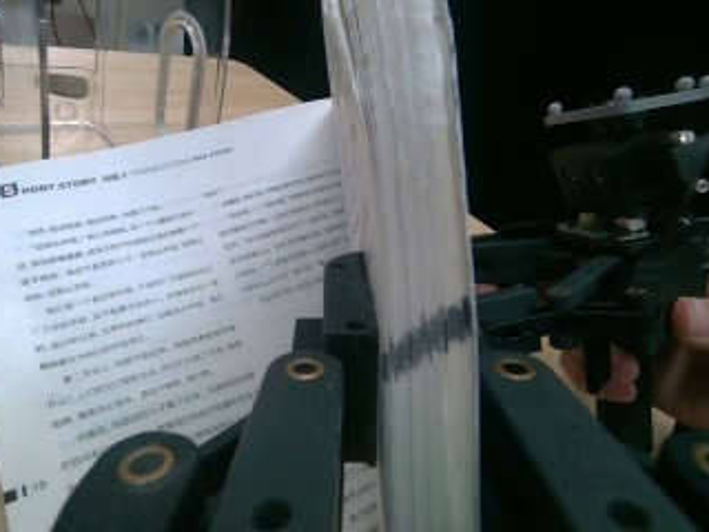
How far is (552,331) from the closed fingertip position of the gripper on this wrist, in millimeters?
104

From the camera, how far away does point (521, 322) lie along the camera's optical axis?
18.1cm

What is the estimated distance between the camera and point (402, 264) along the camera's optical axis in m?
0.07

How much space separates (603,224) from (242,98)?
1.313 ft

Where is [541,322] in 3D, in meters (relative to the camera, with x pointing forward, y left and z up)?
(0.184, -0.070, -0.021)

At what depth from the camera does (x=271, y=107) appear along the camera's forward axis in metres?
0.52

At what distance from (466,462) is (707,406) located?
237 millimetres

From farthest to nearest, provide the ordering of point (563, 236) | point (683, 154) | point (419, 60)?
1. point (563, 236)
2. point (683, 154)
3. point (419, 60)

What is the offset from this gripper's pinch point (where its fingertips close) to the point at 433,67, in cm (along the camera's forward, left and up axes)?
(-5.0, -0.5, 3.2)

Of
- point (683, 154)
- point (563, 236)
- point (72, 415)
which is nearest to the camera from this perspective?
point (72, 415)

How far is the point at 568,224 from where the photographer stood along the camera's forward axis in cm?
24.3

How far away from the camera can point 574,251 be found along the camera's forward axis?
0.23 meters

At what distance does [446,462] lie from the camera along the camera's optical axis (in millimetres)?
65

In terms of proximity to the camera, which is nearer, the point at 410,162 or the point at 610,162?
the point at 410,162

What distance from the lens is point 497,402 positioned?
6.5cm

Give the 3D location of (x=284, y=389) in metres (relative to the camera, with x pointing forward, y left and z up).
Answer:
(0.067, 0.010, -0.017)

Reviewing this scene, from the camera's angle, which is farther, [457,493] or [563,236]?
[563,236]

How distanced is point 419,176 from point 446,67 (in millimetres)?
15

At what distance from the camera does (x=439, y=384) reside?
6.5 cm

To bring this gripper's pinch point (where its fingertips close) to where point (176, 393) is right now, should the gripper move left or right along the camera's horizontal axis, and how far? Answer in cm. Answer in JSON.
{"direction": "left", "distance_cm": 7.0}

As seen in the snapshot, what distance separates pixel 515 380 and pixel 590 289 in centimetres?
13.9

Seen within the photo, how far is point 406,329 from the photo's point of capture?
0.07 m

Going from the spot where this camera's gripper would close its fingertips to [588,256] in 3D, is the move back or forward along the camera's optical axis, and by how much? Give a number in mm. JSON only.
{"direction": "forward", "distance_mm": 108}

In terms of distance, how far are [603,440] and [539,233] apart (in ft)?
0.69

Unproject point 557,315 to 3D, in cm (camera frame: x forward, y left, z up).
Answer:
(18.5, -7.6, -1.9)

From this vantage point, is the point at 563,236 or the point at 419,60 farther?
the point at 563,236

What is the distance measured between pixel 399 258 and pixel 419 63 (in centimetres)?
2.6
